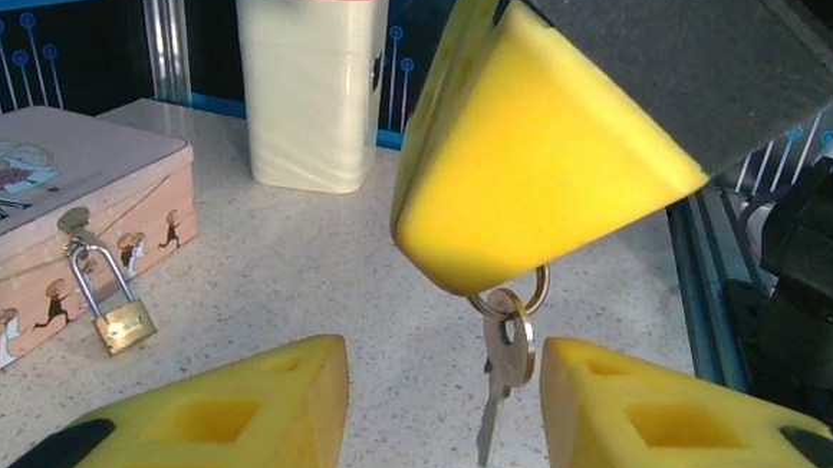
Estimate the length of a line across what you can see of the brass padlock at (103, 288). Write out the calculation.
Physical size ~ 9.2 cm
Edge pixels: (64, 217), (134, 343)
Apparent size = sqrt((134 - 64)**2 + (343 - 217)**2) = 144 px
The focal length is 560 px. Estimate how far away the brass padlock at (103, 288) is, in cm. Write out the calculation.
Distance = focal length * physical size / apparent size = 560 * 9.2 / 144 = 35.8 cm
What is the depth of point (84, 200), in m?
0.364
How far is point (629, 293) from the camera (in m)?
0.468
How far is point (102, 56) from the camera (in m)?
0.730
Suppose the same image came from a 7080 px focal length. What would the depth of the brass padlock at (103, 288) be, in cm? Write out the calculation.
Distance = focal length * physical size / apparent size = 7080 * 9.2 / 144 = 452.3 cm
